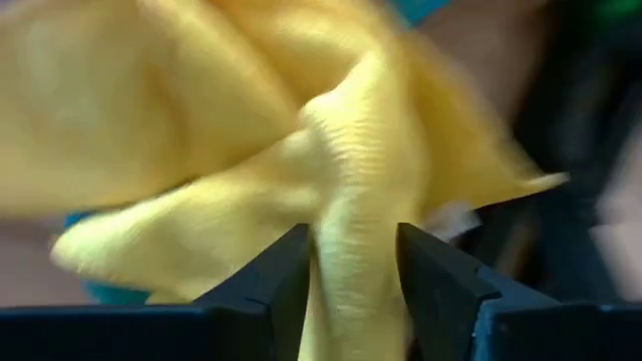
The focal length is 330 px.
Which sits in front relative to the camera, pixel (105,146) or pixel (397,193)?
pixel (397,193)
the camera and pixel (443,336) less than 0.1 metres apart? Reply YES or NO.
YES.
Say whether pixel (76,242) sits closer to the lens than pixel (506,74) does. Reply YES or NO.
YES.
Along the viewing direction, how far away is pixel (292,257) in m? Leave out the unit.
0.079
How far away does pixel (24,139) sit from the point where this was shot in m? Leave out the unit.
0.150
Compute the norm of the vector from pixel (76,242) to pixel (506,74). Give it in m. Leave out the unit.
0.231
